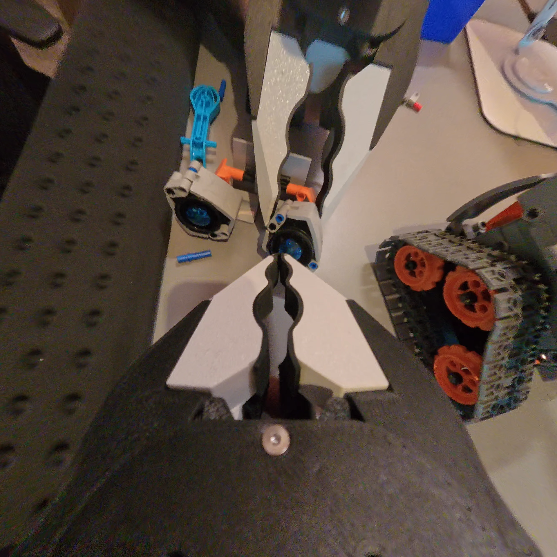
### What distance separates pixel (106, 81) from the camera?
0.19 m

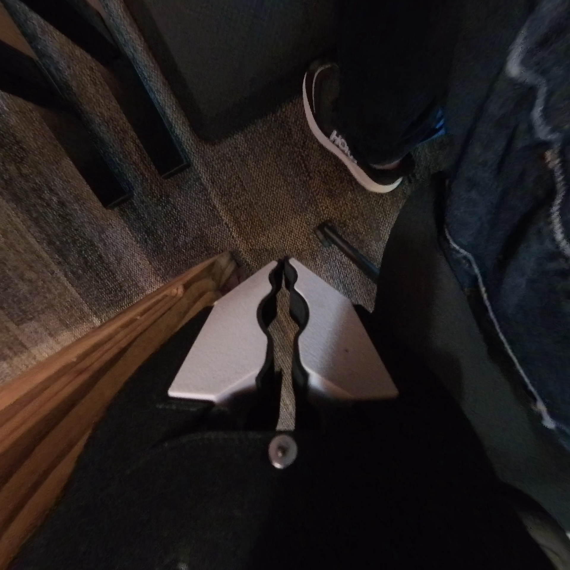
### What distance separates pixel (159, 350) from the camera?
0.08 m

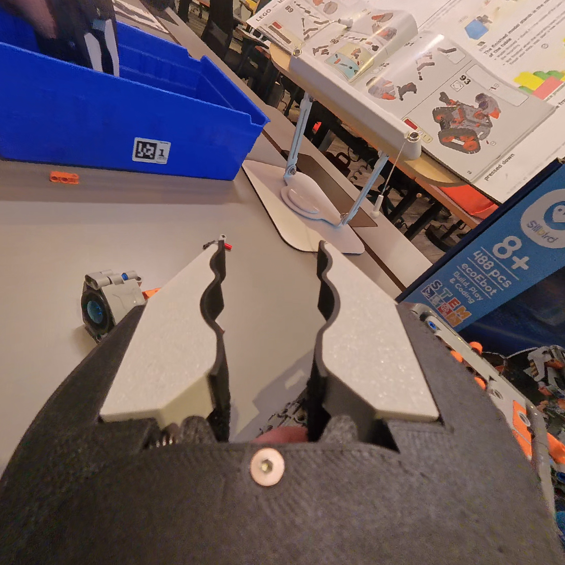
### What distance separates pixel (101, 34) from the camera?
0.31 m

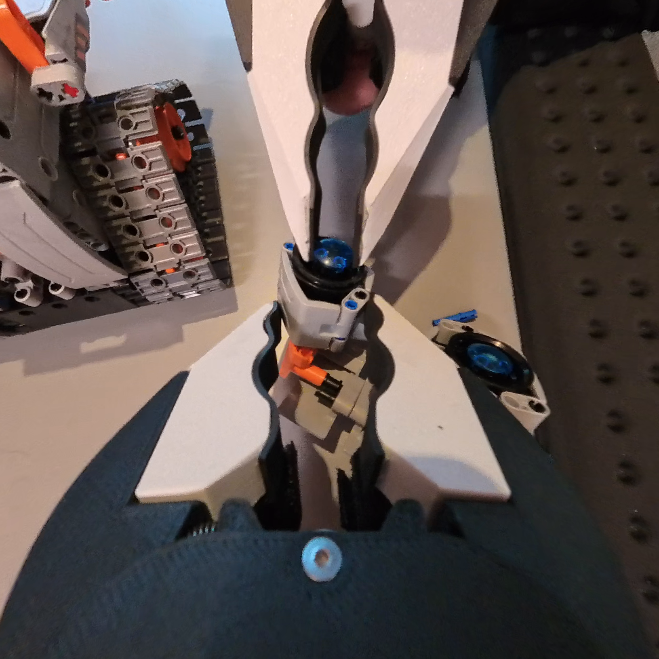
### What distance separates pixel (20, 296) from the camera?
0.15 m

